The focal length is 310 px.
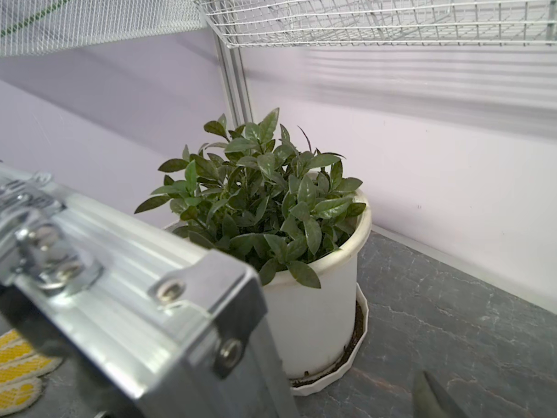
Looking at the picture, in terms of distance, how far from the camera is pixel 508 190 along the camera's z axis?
1.065 ft

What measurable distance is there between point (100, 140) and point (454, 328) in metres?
0.561

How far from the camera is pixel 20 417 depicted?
32.6cm

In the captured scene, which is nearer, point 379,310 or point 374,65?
point 379,310

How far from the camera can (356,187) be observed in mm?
240

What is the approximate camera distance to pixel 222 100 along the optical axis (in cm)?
63.9

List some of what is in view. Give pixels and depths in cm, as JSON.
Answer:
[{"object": "potted plant", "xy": [272, 216], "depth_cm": 24.3}, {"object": "silver lid", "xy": [153, 282], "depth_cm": 7.7}]

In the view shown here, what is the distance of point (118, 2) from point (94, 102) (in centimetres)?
17.1

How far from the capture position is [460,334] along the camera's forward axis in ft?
0.957

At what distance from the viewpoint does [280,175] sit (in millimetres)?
248

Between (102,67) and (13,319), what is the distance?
520 millimetres

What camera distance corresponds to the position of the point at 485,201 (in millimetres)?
347

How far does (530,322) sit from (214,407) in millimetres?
348

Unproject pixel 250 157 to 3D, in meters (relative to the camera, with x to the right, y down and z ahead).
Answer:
(-0.020, -0.036, 0.241)

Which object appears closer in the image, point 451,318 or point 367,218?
point 367,218

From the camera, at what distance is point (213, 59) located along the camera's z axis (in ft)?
1.997

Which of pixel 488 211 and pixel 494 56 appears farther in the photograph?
pixel 488 211

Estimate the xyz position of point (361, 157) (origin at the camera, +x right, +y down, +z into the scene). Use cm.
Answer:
(12.9, -7.3, 46.6)
